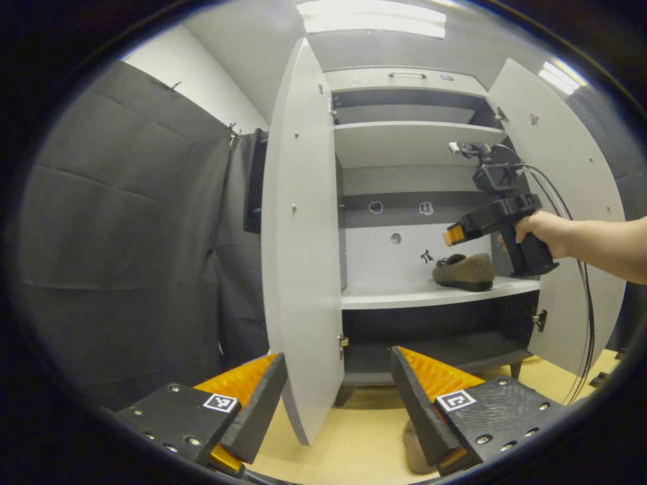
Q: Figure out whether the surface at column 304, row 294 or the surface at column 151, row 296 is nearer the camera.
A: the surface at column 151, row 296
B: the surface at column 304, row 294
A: B
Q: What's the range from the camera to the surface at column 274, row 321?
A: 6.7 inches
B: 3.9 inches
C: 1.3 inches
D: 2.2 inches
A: A
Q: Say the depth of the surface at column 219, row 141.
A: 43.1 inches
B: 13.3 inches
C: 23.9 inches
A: A
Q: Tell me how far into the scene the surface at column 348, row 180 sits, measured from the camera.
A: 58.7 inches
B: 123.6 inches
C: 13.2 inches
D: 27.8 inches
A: D
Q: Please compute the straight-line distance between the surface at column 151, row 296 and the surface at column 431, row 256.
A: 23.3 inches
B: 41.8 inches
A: B
